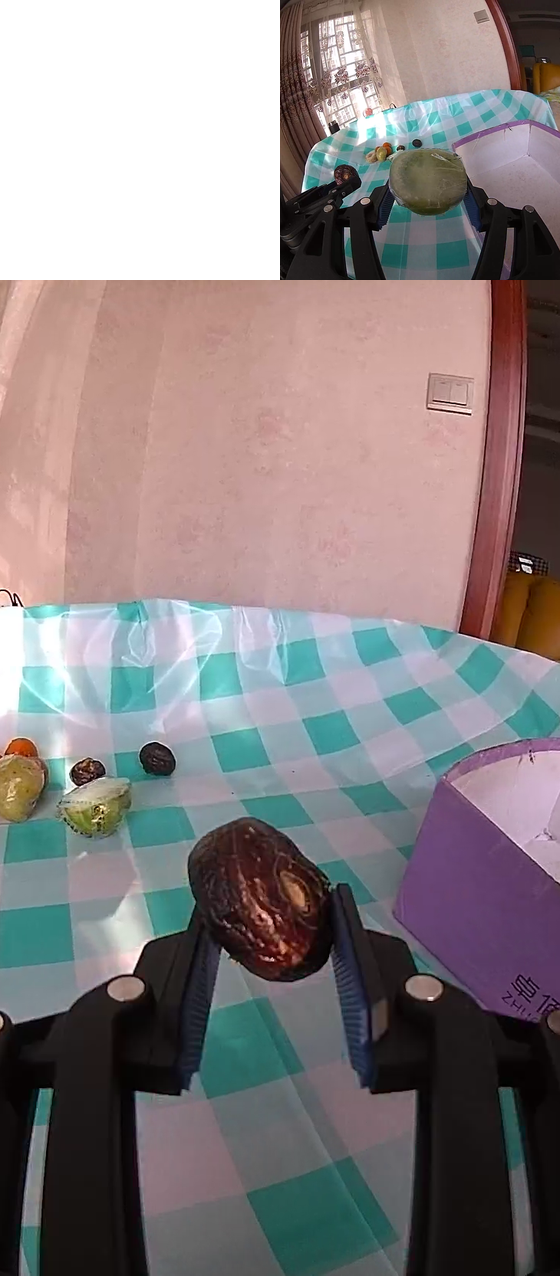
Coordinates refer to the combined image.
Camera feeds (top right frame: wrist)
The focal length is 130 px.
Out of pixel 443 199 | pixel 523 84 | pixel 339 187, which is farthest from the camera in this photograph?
pixel 523 84

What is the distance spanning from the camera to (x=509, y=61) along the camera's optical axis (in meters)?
0.505

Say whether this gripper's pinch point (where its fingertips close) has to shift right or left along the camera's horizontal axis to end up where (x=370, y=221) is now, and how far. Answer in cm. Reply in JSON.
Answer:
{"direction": "left", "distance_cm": 3.8}

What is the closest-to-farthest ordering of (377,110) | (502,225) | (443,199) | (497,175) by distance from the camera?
(502,225)
(443,199)
(497,175)
(377,110)

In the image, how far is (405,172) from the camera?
9.8 centimetres

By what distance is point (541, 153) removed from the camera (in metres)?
0.235

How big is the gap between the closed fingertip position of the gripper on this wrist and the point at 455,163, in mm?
38

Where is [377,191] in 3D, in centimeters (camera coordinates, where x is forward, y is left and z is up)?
(9.0, 3.2, -3.8)

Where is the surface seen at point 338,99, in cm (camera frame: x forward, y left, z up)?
(111.5, 83.1, 40.8)

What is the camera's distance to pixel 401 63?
3.211 ft

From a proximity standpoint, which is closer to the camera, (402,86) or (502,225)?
(502,225)

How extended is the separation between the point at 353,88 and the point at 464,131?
1219mm

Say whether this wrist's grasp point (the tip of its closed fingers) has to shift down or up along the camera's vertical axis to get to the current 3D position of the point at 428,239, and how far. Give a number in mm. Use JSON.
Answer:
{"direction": "down", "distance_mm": 152}

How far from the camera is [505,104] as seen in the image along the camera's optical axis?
0.424 metres

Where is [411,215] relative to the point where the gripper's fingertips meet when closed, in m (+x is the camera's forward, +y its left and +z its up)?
(0.140, 0.033, -0.133)

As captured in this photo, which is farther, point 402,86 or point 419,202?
point 402,86

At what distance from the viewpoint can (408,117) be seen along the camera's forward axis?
0.621 metres

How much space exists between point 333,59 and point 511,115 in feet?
4.831

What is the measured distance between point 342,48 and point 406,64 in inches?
29.18

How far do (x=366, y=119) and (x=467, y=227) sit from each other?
644 mm

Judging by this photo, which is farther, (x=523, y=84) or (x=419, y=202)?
(x=523, y=84)

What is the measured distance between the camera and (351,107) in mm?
1386

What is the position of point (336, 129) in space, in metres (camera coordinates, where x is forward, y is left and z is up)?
(0.669, 0.492, 0.061)

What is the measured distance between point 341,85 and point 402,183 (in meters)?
1.382

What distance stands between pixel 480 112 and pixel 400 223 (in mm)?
499

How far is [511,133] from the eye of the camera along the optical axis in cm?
28.3

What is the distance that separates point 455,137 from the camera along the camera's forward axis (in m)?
0.516
